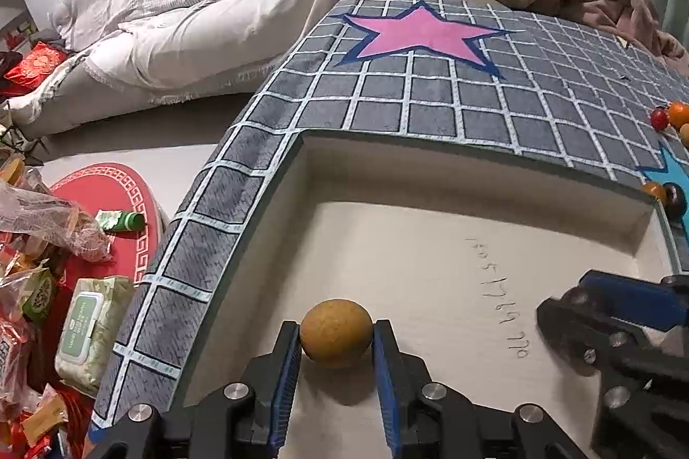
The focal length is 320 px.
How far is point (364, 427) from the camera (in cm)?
10.9
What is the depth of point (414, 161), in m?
0.152
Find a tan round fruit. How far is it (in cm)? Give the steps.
Position in the image: (334, 332)
Opposite edges: (299, 333), (372, 333)
Span in the image = 372 - 299 = 73 px
Actual span: about 2.6 cm
Depth = focal length * actual span / span in the image = 320 * 2.6 / 73 = 11.4 cm
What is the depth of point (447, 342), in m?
0.123
